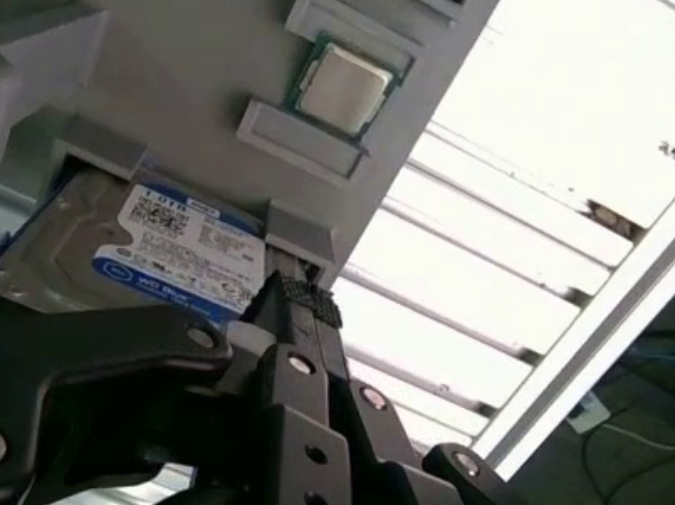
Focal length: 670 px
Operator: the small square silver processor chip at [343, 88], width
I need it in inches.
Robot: Around 1.3 in, I'd say.
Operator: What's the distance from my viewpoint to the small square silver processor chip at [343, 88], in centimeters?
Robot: Close to 27.4 cm.
